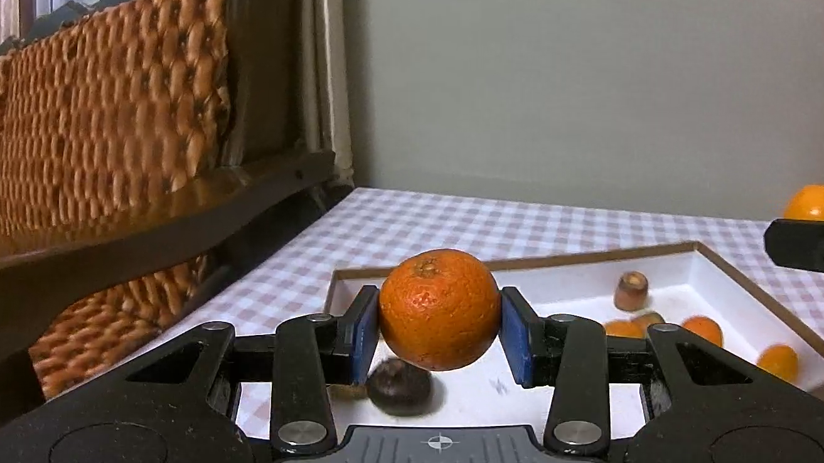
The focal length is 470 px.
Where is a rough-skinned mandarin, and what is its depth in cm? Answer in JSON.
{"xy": [439, 308], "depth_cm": 13.1}
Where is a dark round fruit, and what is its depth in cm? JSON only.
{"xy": [400, 386], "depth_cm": 26.4}
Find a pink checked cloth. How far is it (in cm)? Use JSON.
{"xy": [567, 228], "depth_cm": 54.6}
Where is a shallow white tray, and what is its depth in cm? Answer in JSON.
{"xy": [774, 303], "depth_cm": 28.6}
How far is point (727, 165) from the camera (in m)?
0.57
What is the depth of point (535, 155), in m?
0.66
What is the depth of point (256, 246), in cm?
55.7
